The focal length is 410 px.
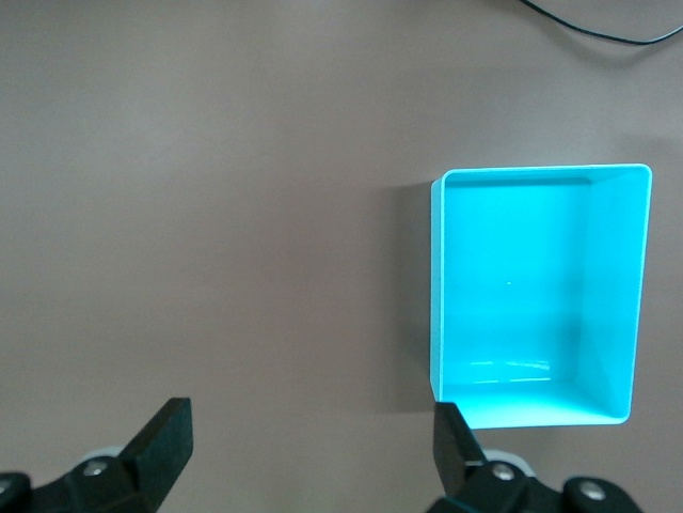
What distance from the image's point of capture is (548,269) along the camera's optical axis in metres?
0.583

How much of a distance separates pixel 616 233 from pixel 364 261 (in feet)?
1.082

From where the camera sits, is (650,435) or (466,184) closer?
(466,184)

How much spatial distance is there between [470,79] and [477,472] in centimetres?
54.0

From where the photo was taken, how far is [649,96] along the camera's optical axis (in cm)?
54.5

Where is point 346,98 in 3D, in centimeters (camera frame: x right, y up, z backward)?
(0.3, 21.1, -54.5)

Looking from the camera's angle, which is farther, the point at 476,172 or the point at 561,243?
the point at 561,243

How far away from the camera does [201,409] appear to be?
61.9 centimetres

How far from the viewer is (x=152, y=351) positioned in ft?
1.981

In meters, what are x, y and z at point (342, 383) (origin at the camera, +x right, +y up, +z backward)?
(-0.003, -0.185, -0.613)

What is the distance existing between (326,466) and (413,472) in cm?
13.6

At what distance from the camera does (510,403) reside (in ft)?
1.847

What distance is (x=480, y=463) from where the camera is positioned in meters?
0.112

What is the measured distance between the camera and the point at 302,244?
578 mm

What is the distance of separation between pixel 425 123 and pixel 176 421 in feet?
1.653

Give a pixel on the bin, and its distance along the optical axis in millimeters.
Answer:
[539,182], 561 millimeters

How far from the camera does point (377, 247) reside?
579mm

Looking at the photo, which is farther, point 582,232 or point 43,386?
point 43,386
